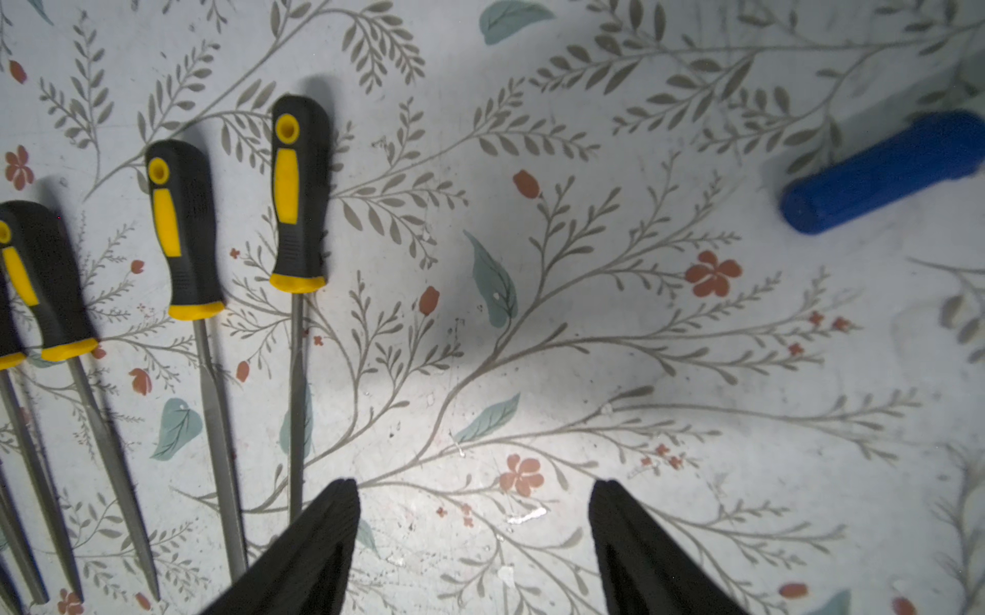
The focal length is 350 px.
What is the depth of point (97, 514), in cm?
16.9
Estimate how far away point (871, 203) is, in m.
0.090
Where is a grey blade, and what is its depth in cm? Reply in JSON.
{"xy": [111, 453], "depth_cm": 15.9}
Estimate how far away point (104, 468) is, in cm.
16.5
